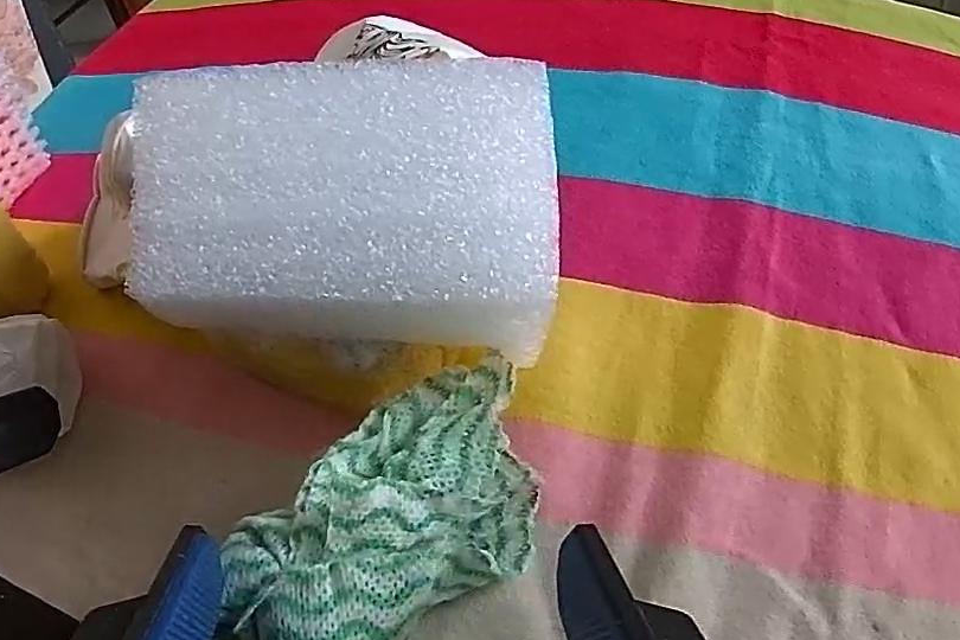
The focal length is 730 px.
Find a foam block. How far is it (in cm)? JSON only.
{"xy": [300, 199], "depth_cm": 13.2}
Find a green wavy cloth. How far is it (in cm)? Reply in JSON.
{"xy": [418, 510], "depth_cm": 12.9}
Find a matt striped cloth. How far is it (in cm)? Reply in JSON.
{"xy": [932, 370], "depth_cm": 15.1}
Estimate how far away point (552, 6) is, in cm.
29.1
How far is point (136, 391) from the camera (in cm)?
20.7
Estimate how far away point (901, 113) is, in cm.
20.9
